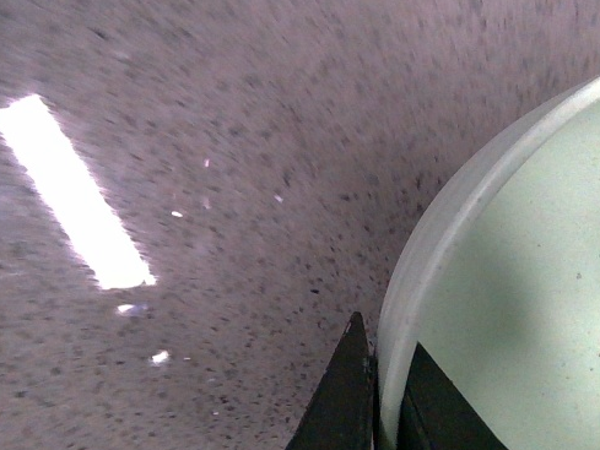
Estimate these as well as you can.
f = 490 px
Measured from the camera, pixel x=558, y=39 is 19.6 cm away.
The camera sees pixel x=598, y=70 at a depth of 20.0 cm.
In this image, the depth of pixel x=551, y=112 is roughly 7.0 cm.
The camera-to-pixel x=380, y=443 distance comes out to 8.0 cm.
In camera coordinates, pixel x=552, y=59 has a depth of 19.6 cm.
